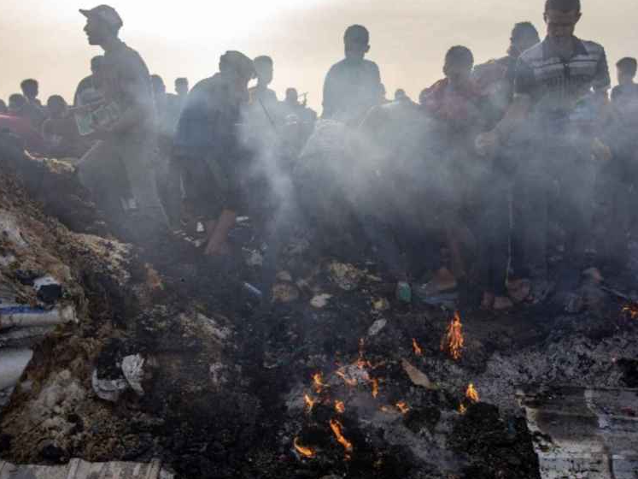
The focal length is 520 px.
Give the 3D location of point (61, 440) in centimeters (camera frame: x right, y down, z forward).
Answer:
(-157, 122, 327)

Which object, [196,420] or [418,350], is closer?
[196,420]

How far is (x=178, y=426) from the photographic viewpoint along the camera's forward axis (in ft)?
11.3

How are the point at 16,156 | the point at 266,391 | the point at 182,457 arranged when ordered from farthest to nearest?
the point at 16,156 → the point at 266,391 → the point at 182,457

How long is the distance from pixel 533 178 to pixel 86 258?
410 cm

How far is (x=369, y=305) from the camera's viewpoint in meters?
4.85

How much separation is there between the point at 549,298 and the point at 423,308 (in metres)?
1.22

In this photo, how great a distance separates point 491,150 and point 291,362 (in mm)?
2536

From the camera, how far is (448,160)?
514 cm

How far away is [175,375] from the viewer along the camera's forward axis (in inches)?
151

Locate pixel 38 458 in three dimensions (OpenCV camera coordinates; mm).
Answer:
(-1635, 1280, 3151)

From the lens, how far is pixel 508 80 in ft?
15.2

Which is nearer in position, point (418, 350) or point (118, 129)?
point (418, 350)

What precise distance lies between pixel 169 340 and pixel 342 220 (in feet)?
7.85

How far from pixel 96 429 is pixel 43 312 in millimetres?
862

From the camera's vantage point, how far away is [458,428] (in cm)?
334

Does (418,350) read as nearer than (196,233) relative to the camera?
Yes

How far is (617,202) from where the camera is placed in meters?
5.50

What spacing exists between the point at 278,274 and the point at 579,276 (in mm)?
3029

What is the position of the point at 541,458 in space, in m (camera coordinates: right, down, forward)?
(1.26, 1.23, 2.82)

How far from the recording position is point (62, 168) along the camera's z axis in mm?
5972

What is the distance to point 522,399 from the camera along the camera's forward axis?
3.34 metres

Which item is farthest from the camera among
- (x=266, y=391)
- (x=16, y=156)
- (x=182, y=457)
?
(x=16, y=156)
